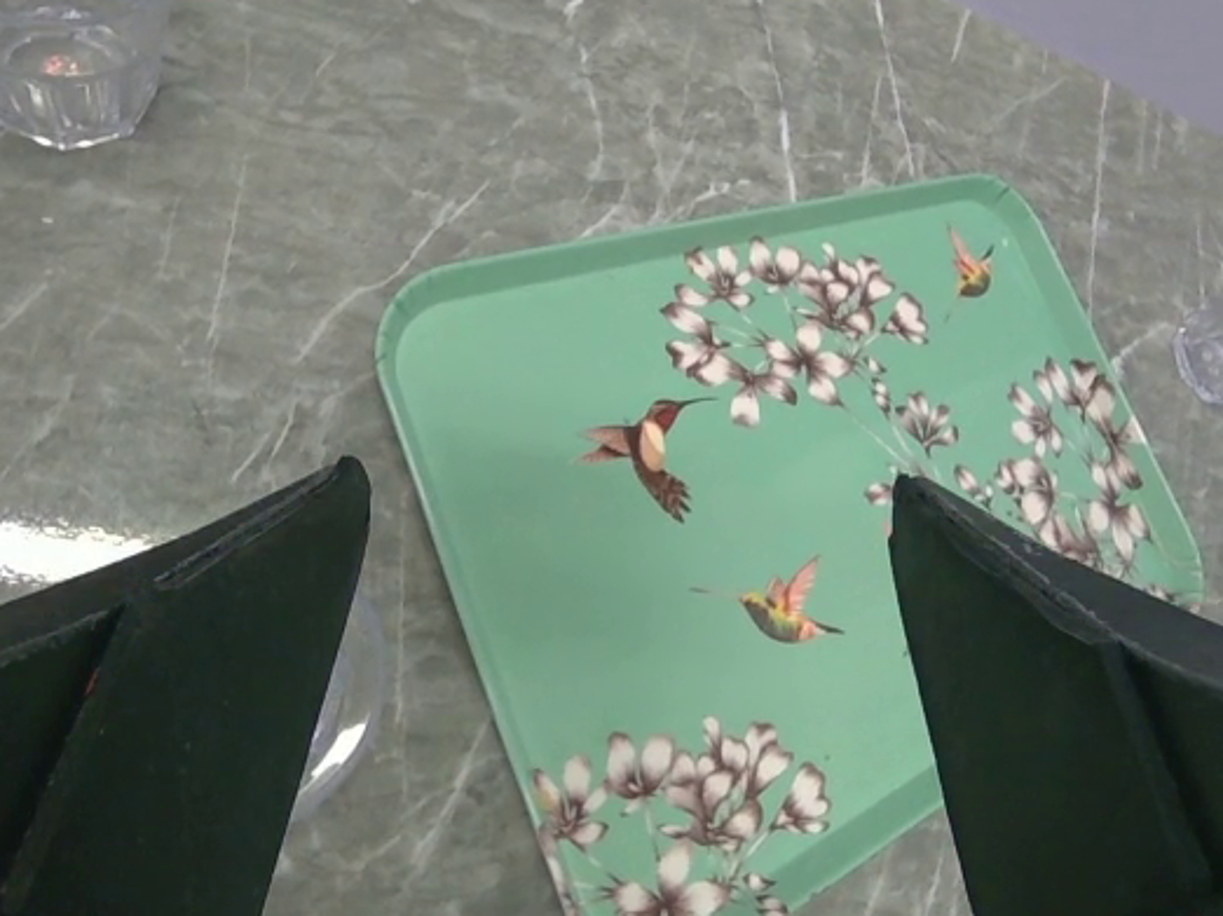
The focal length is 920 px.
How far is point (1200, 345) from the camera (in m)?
0.68
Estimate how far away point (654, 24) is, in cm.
53.6
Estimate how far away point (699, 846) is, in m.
0.38
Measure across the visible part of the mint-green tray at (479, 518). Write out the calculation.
Actual size ≈ 30.8 cm
Edges: (701, 223), (913, 824)
Apparent size = √((913 - 701)² + (824 - 223)²) = 637 px
